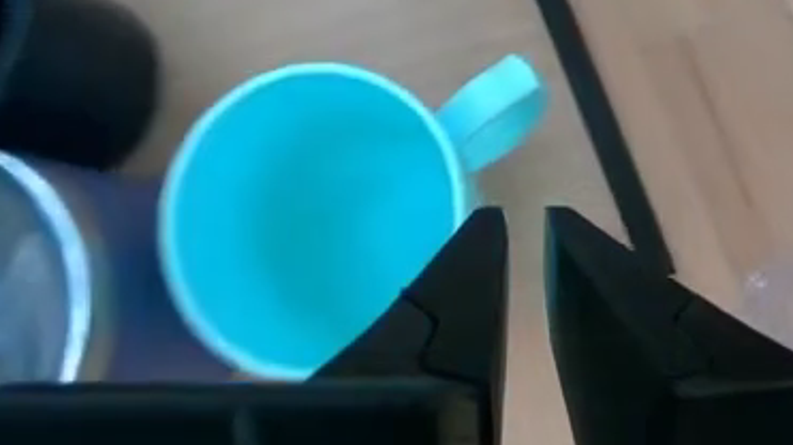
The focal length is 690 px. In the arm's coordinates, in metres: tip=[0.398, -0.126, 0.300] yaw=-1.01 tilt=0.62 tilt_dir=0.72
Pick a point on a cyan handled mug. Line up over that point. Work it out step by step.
Cyan handled mug: pixel (321, 178)
Where the gripper would land: (542, 287)
Gap right in the picture ≈ -0.067 m
Gap up in the picture ≈ 0.029 m
Picture right, in the arm's axes = (cos(yaw), sin(yaw)) = (cos(-1.01), sin(-1.01)) = (0.532, -0.847)
Picture up, in the arm's axes = (-sin(yaw), cos(yaw)) = (0.847, 0.532)
Move = gap right × picture right + gap up × picture up = -0.067 × (0.532, -0.847) + 0.029 × (0.847, 0.532) = (-0.011, 0.072) m
Goal = tip + move = (0.398, -0.126) + (-0.011, 0.072) = (0.387, -0.054) m
Length of the move = √((-0.011)² + 0.072²) = 0.073 m
Lined up already (within 0.02 m)? 0.073 ≥ 0.02, so no
